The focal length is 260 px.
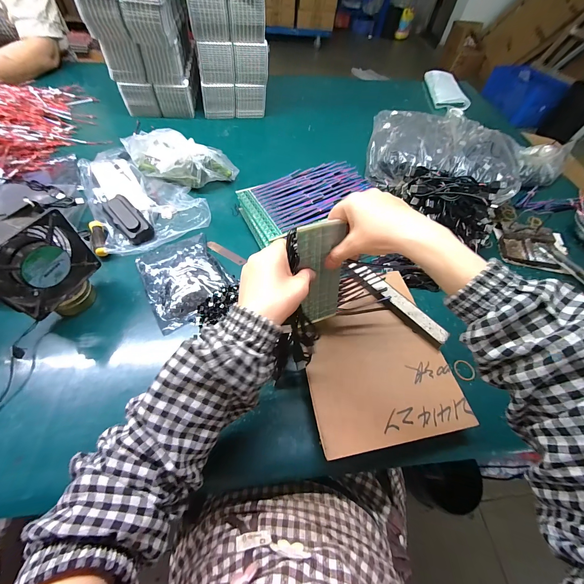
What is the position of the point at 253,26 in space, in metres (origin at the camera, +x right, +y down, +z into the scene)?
(-0.098, -0.678, 0.663)

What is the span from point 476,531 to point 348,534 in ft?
3.367

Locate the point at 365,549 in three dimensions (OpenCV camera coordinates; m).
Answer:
(0.087, 0.302, 0.304)

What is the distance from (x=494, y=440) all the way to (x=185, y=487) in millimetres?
390

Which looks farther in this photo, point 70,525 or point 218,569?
point 218,569

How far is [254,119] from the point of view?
86.5 centimetres

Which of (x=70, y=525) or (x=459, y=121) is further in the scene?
(x=459, y=121)

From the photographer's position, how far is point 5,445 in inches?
12.14

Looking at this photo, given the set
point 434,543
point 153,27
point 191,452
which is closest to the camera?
point 191,452

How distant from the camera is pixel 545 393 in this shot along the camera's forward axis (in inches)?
7.36

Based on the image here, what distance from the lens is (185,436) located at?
0.236m

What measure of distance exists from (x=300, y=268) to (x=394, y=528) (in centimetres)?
39.5

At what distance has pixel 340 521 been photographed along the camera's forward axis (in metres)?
0.320

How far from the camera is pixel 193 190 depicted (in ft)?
1.996

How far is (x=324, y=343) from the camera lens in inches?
15.37

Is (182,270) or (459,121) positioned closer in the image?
(182,270)

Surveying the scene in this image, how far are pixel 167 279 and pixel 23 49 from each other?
0.967 metres

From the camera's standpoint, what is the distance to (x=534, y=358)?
0.610ft

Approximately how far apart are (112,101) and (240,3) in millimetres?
576

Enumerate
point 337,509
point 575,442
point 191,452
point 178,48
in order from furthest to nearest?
point 178,48 → point 337,509 → point 191,452 → point 575,442

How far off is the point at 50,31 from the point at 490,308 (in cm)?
138.6

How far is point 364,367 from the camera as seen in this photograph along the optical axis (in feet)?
1.252

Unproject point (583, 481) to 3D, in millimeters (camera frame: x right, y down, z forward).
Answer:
(191, 124, 170)
